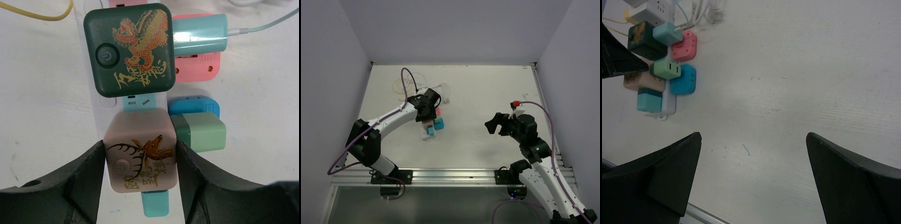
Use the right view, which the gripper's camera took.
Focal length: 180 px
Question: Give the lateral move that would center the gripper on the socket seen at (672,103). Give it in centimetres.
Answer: 18.5 cm left

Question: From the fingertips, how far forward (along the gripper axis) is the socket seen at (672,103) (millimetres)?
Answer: 199 mm

